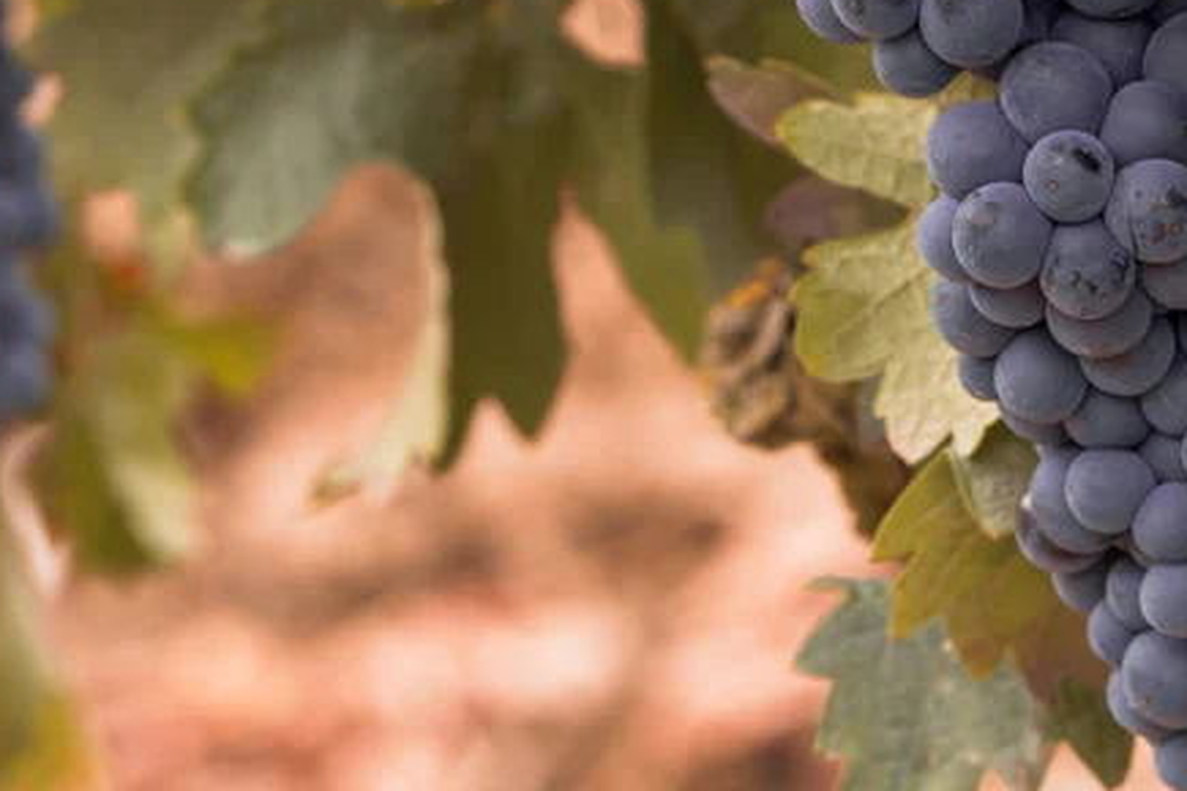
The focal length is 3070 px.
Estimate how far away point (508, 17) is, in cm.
58.7
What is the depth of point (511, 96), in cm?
58.8
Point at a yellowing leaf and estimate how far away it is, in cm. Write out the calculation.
Position in the image: (866, 143)
Opposite edges: (779, 124), (923, 159)
Apparent span = √((923 − 779)² + (159 − 124)²) = 148 px
True span ≈ 2.0 cm
Depth = focal length × true span ÷ apparent span = 3070 × 2.0 ÷ 148 = 41.5 cm
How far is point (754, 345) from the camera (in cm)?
48.6
